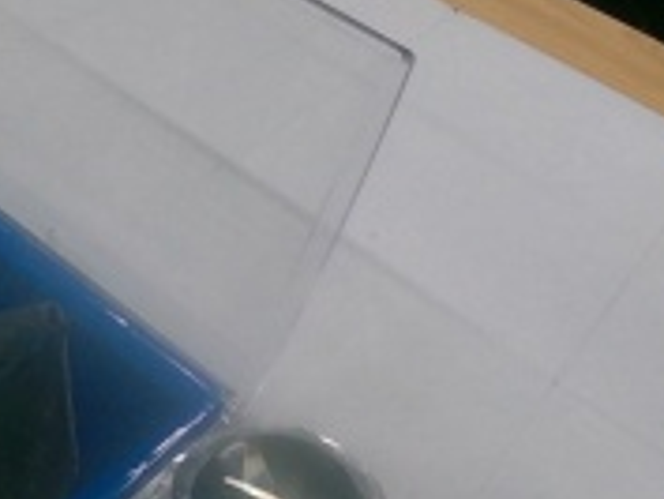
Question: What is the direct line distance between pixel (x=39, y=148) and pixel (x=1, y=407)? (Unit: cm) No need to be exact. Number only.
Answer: 16

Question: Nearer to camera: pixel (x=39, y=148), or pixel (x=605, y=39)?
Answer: pixel (x=39, y=148)

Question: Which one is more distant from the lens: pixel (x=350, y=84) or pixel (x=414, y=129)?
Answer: pixel (x=414, y=129)

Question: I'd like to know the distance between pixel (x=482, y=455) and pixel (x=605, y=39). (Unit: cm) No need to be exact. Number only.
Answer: 27

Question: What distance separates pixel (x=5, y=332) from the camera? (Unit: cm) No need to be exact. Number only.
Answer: 9

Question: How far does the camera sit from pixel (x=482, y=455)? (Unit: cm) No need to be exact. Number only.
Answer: 20

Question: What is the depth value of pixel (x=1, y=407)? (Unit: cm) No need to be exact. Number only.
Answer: 8

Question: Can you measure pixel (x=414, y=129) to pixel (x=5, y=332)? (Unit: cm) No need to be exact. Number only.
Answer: 22

